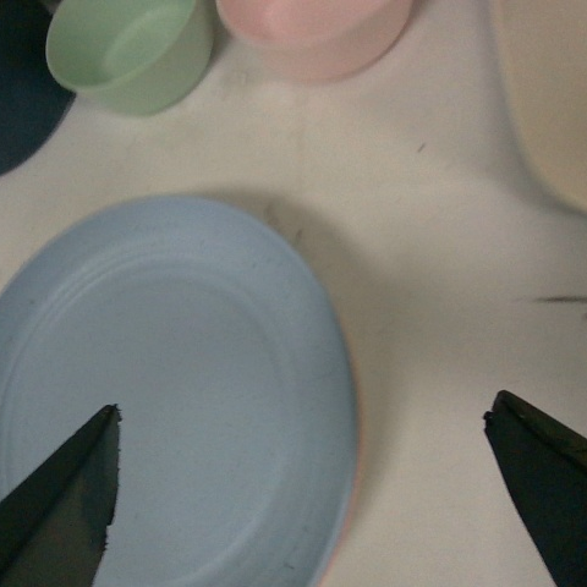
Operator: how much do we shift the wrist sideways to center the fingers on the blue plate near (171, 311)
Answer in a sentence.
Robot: The left/right displacement of the blue plate near (171, 311) relative to the tool tip is 48 mm to the left.
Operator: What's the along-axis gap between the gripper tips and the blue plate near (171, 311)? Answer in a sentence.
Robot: Ignoring sideways offset, the blue plate near (171, 311) is ahead of the fingertips along the gripper's pointing direction by 153 mm.
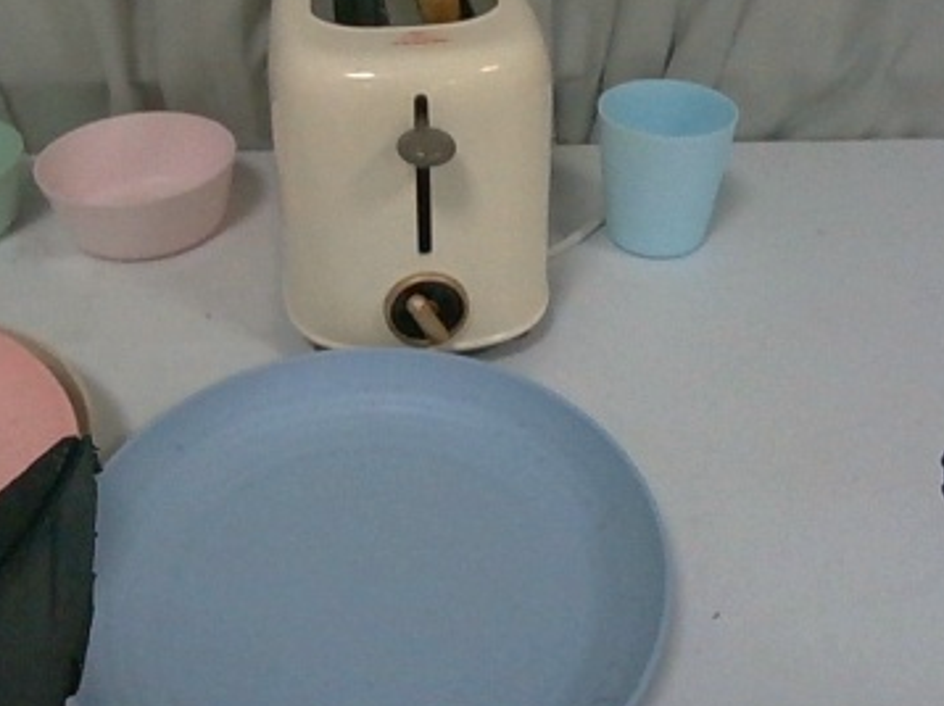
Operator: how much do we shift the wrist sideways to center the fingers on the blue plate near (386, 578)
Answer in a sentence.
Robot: The left/right displacement of the blue plate near (386, 578) relative to the tool tip is 13 mm to the left.
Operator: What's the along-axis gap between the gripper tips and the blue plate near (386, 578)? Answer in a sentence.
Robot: Ignoring sideways offset, the blue plate near (386, 578) is ahead of the fingertips along the gripper's pointing direction by 202 mm.
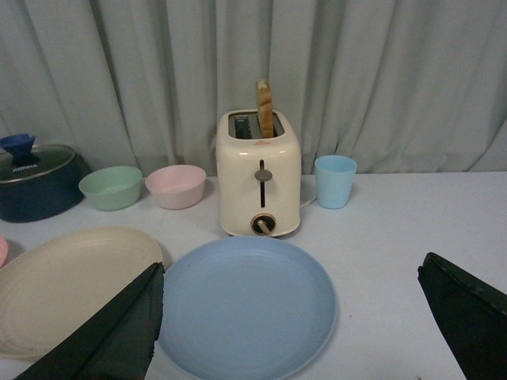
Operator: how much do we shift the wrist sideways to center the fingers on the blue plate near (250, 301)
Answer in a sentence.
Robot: The left/right displacement of the blue plate near (250, 301) relative to the tool tip is 13 mm to the left.
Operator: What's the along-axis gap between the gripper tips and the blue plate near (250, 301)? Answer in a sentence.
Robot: Ignoring sideways offset, the blue plate near (250, 301) is ahead of the fingertips along the gripper's pointing direction by 210 mm.
